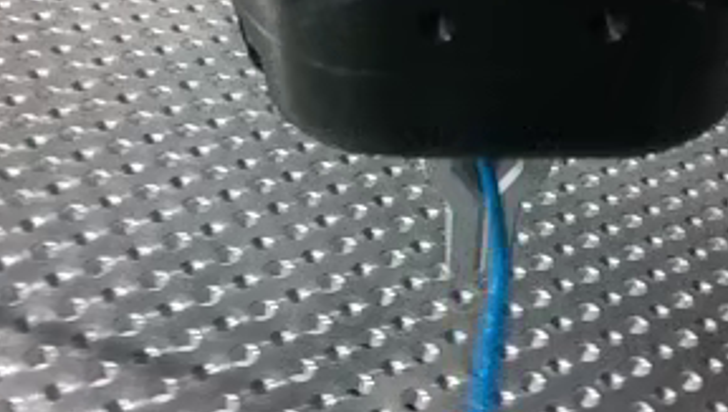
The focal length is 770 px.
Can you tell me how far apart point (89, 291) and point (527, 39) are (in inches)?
9.05

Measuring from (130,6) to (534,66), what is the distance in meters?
0.353

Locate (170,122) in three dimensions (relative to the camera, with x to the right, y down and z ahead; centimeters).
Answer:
(-8.4, -3.6, 34.1)

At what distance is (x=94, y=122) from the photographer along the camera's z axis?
0.334 metres

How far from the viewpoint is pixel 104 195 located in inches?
12.08

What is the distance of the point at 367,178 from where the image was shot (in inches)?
13.27

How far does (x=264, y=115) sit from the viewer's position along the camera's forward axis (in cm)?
35.5

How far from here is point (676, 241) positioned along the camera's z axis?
1.106 feet

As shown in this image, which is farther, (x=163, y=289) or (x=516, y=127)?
(x=163, y=289)

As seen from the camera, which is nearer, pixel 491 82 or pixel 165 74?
pixel 491 82

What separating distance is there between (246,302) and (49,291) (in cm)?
6.6

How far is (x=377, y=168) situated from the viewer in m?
0.340

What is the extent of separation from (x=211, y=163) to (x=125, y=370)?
0.102 m

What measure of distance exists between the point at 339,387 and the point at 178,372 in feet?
0.175

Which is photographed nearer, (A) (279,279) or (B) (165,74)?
(A) (279,279)

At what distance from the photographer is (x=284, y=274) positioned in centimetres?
29.3

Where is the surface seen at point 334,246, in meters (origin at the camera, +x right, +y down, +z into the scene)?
(-0.011, 0.016, 0.305)

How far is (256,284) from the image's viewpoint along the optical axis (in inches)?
11.32

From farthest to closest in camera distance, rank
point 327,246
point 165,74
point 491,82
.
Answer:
point 165,74 → point 327,246 → point 491,82

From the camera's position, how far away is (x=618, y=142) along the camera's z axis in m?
0.091

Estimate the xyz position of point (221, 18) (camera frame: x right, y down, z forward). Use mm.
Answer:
(-73, -96, 401)

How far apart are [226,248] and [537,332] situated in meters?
0.123

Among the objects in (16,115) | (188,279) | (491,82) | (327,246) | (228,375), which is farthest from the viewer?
(16,115)
